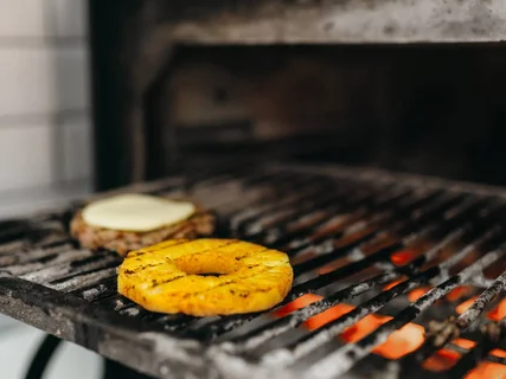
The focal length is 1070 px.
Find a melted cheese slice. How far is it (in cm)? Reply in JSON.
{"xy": [136, 212], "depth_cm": 73.6}
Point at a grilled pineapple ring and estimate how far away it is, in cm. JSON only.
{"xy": [198, 290], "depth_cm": 59.0}
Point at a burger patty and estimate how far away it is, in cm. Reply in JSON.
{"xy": [140, 238], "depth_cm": 70.3}
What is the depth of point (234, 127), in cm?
94.8
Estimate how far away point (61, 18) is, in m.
0.891
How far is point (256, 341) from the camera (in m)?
0.553
